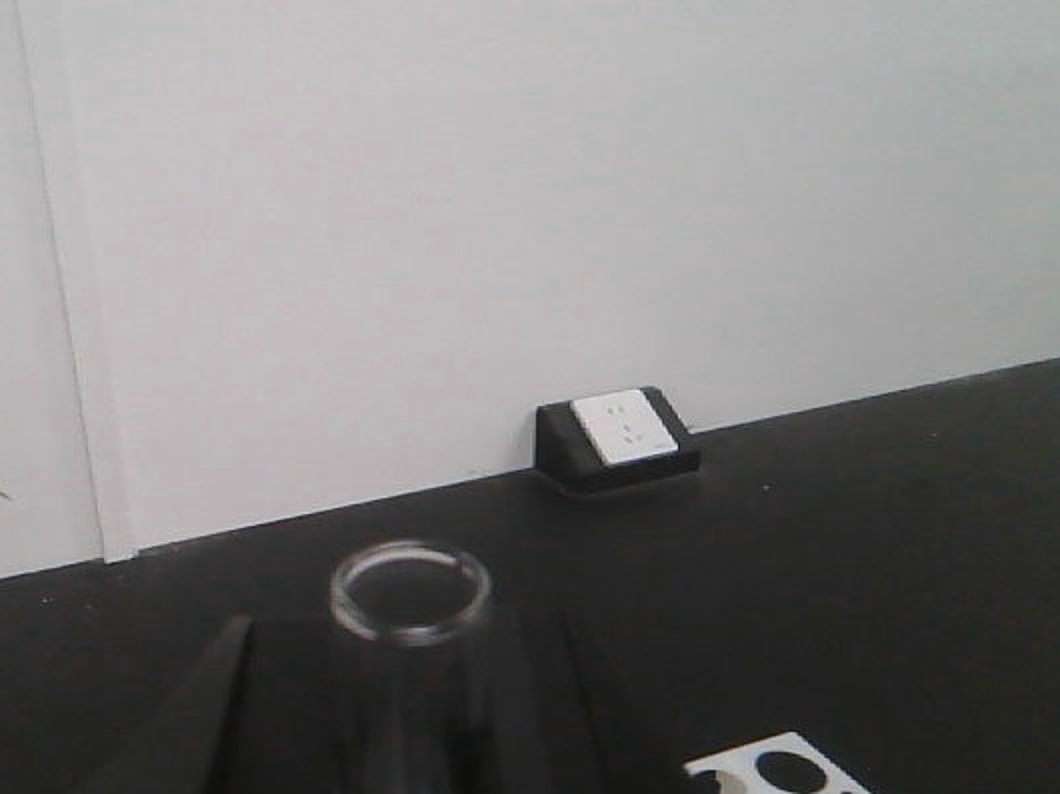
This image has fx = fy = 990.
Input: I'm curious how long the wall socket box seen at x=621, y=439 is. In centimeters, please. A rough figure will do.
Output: About 16 cm
